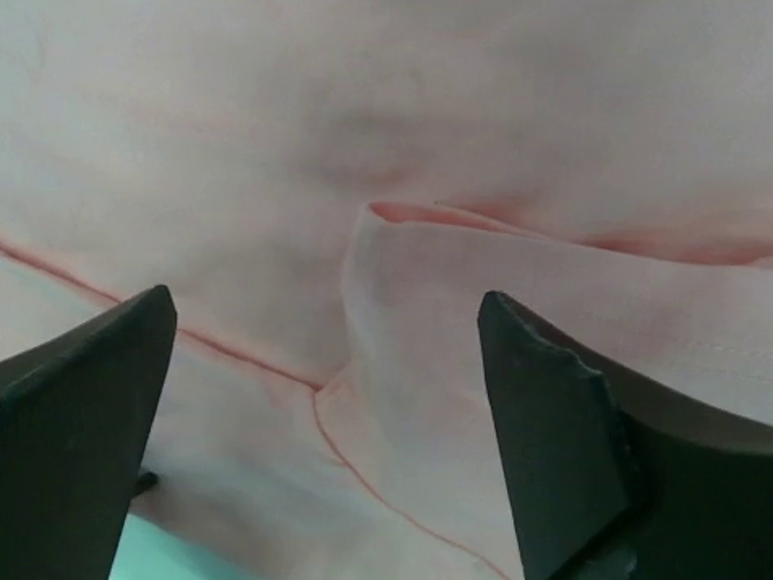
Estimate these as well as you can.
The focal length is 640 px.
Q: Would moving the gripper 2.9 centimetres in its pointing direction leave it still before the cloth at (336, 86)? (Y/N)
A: Y
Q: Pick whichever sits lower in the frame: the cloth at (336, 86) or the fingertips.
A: the fingertips
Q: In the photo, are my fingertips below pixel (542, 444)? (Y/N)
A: N
